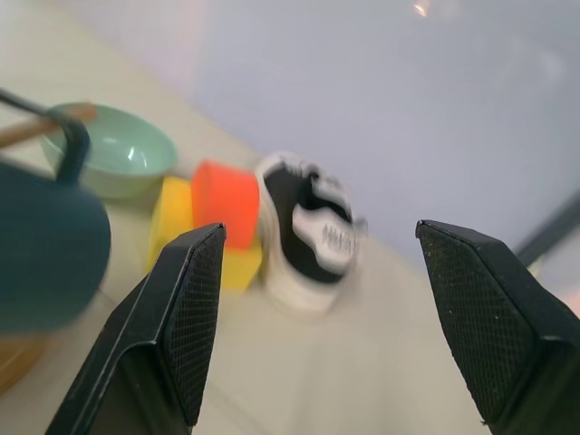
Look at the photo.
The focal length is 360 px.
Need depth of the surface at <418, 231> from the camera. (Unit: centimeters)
10.5 cm
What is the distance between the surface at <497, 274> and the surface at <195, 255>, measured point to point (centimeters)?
5.9 cm
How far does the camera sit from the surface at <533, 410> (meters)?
0.061 m
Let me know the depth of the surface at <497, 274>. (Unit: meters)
0.068 m
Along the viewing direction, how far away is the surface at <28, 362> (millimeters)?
210 mm
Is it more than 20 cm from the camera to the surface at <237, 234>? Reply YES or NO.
YES
